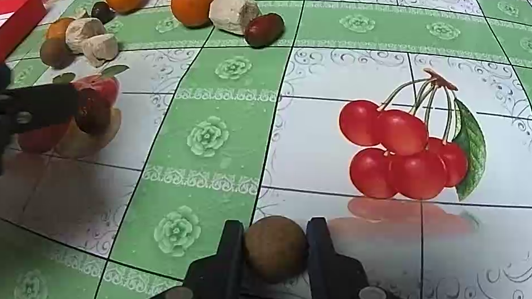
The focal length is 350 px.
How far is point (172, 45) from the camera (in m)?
0.22
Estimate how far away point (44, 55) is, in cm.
21.0
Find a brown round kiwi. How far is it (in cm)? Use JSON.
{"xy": [276, 249], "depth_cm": 10.9}
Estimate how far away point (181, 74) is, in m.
0.19
